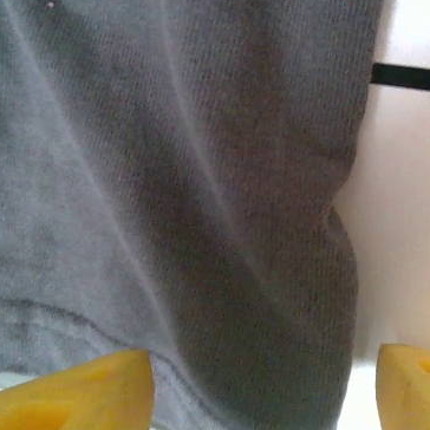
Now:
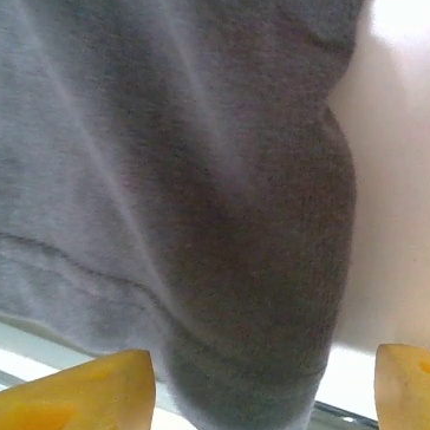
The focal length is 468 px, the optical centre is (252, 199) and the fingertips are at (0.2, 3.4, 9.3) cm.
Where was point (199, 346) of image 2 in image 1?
[216, 419]
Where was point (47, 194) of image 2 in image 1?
[78, 269]
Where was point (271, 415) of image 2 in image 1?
out of view
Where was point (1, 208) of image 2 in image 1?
[37, 280]
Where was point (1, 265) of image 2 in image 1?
[35, 332]
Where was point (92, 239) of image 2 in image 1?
[119, 313]
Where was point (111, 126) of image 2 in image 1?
[138, 220]
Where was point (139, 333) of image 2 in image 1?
[160, 401]
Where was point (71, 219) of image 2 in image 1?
[100, 293]
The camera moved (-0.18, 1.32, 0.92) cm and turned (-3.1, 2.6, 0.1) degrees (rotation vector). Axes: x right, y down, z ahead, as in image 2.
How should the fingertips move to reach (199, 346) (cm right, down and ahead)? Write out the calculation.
Same point in image 1: (216, 419)
Lens distortion: small
Without the rotation = (216, 419) rotated by (3.1, -2.6, -0.1) degrees = (196, 390)
Disparity in y = 390 - 346 = 44 px
Pixels from centre = 390 - 199 = 191 px
Depth = (focal length * move down - pixels from centre * move ahead) / disparity = (468 * 1.32 - 191 * 0.92) / 44 = (617.76 - 175.72) / 44 = 442.04 / 44 = 10.0 cm
Right of the camera = (x - centre x) * depth / focal length = (199 - 252) * 10.0 / 468 = -1.1 cm
Down from the camera = (y - centre y) * depth / focal length = (346 - 199) * 10.0 / 468 = 3.1 cm
Offset = (right, down, depth) - fingertips = (-1.1, 3.1, 10.0) - (0.2, 3.4, 9.3) = (-1.3, -0.3, 0.7) cm
Between the fingers? maybe
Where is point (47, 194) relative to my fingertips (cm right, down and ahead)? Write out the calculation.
Same point in image 1: (78, 269)
Lens distortion: small
Without the rotation = (78, 269) rotated by (3.1, -2.6, -0.1) degrees = (55, 245)
Disparity in y = 245 - 194 = 51 px
Pixels from centre = 245 - 199 = 46 px
Depth = (focal length * move down - pixels from centre * move ahead) / disparity = (468 * 1.32 - 46 * 0.92) / 51 = (617.76 - 42.32) / 51 = 575.44 / 51 = 11.3 cm
Right of the camera = (x - centre x) * depth / focal length = (47 - 252) * 11.3 / 468 = -4.9 cm
Down from the camera = (y - centre y) * depth / focal length = (194 - 199) * 11.3 / 468 = -0.1 cm
Offset = (right, down, depth) - fingertips = (-4.9, -0.1, 11.3) - (0.2, 3.4, 9.3) = (-5.1, -3.5, 2.0) cm
Between the fingers? no
